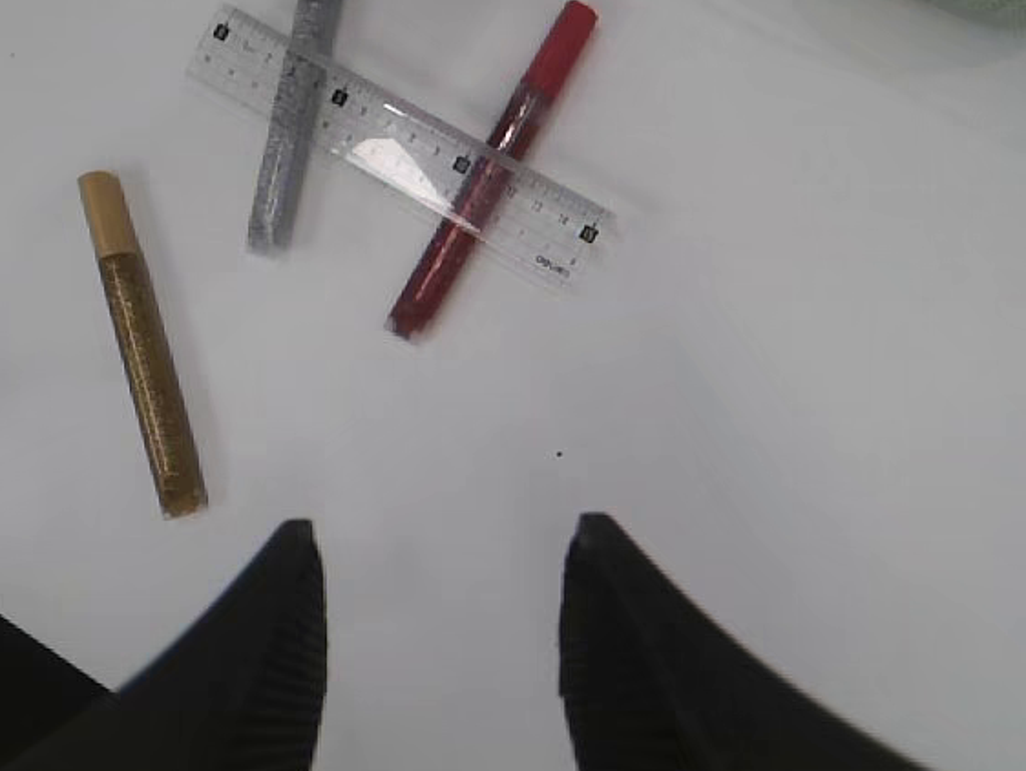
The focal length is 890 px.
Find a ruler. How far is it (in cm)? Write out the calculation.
Location: (544, 229)
Opposite edges: (199, 42), (591, 254)
Apparent span = sqrt((591 - 199)**2 + (254 - 42)**2) = 446 px
Real span ~ 16.0 cm
Distance = focal length * real span / apparent span = 890 * 16.0 / 446 = 31.9 cm
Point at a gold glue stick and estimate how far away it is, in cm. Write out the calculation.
Location: (139, 329)
Opposite edges: (97, 173), (187, 512)
Apparent span = sqrt((187 - 97)**2 + (512 - 173)**2) = 351 px
Real span ~ 12.9 cm
Distance = focal length * real span / apparent span = 890 * 12.9 / 351 = 32.7 cm
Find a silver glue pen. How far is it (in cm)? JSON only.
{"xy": [318, 10], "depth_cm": 32.0}
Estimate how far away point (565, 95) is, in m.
0.318
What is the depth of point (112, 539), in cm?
33.9
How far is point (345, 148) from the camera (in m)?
0.317
